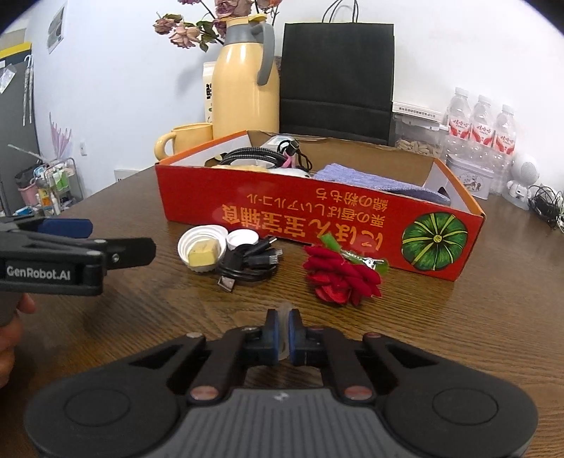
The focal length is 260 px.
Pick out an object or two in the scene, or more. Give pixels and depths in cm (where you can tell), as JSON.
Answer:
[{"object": "red fabric rose", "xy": [340, 277], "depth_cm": 16.6}, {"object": "coiled black USB cable", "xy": [250, 264]}, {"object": "yellow block", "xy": [202, 252], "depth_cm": 19.4}, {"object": "open red cardboard box", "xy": [317, 218], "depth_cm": 22.3}]

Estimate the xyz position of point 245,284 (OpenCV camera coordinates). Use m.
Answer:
(-0.029, 0.024, 0.205)

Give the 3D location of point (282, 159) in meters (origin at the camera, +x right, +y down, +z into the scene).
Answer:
(0.001, -0.113, 0.299)

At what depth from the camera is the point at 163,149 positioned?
0.466 metres

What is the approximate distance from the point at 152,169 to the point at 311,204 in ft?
1.418

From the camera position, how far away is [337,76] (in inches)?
17.82

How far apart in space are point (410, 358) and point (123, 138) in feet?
4.318

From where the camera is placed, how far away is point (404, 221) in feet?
0.640

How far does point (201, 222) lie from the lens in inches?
10.78

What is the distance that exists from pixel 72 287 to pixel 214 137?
0.475 metres

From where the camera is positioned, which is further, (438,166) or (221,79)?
(221,79)

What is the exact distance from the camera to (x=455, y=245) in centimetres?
18.7

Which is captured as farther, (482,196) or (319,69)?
(319,69)

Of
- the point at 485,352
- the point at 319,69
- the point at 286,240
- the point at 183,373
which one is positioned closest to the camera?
the point at 183,373

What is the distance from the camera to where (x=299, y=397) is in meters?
0.054

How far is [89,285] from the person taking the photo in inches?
4.02

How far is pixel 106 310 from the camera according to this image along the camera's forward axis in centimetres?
17.3

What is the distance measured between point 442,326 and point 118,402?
0.202 meters
